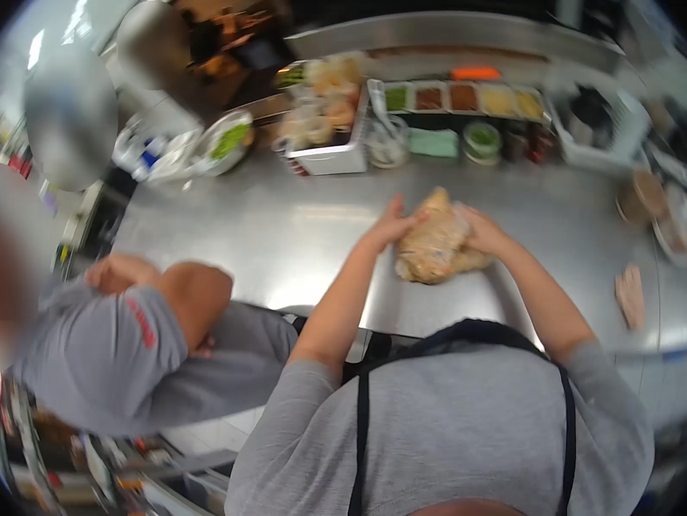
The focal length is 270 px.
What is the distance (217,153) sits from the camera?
0.905m

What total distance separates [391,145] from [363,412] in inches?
22.40

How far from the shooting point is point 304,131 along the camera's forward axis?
1.774ft

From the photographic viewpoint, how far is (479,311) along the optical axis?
0.448 m

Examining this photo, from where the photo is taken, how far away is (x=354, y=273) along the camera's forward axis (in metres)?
0.367

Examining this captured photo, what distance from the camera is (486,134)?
1.621ft

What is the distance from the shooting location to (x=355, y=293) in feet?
1.197

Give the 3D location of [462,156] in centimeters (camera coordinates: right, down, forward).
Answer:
(28.8, -24.7, 55.9)

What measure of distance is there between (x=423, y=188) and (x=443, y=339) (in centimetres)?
43.8

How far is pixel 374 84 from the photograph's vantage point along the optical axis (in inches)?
20.65

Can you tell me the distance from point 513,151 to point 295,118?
0.543m

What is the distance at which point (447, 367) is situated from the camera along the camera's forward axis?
8.68 inches

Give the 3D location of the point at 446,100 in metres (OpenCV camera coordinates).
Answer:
(0.252, -0.389, 0.530)

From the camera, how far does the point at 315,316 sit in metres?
0.352

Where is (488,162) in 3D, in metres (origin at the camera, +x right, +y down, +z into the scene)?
(0.345, -0.229, 0.534)
